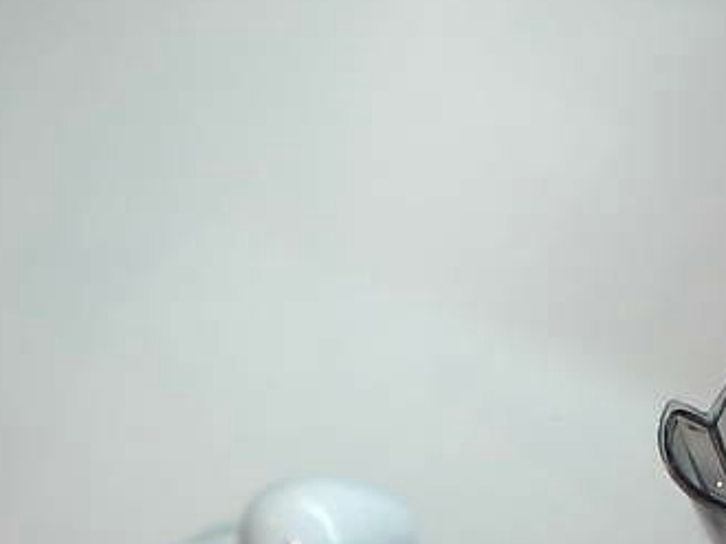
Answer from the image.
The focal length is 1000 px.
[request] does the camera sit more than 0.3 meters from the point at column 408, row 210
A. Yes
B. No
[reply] A
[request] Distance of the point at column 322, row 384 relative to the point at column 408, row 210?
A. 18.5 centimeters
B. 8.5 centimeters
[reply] B
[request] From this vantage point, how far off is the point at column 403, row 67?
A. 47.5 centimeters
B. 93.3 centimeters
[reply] A
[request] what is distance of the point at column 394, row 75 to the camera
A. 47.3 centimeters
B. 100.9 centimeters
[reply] A
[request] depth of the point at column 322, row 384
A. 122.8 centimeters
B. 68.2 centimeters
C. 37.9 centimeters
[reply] C
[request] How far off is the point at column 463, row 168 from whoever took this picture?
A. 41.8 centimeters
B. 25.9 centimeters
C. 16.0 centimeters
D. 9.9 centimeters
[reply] A
